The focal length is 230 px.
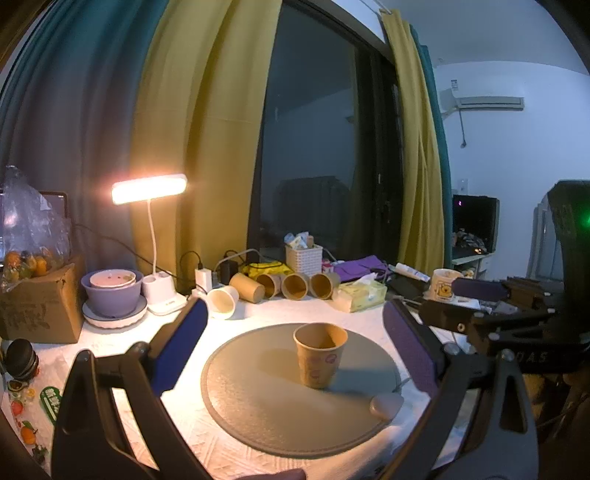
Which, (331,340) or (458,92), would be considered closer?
(331,340)

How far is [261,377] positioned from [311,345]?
9.3cm

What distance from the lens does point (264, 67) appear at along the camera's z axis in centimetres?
53.1

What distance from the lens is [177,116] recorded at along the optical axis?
440 mm

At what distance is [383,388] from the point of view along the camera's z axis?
26.3cm

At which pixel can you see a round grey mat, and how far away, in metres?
(258, 406), 0.238 metres

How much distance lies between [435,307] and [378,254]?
3.954 feet

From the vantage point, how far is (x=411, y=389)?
25.0 centimetres

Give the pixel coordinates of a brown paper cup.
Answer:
[319,355]

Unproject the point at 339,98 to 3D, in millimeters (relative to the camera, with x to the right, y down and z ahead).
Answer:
(259, -804, 1085)

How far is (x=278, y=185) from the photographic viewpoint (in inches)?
33.44

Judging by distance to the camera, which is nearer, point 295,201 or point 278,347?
point 278,347

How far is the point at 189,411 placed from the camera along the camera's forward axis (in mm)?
207

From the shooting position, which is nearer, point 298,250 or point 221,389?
point 221,389

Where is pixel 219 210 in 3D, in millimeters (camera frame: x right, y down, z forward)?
(-207, -81, 601)

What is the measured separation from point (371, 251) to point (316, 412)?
1.15 m

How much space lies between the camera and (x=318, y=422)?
0.693ft

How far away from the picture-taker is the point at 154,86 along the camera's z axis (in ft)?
1.22

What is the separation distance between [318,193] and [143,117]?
79.7 cm
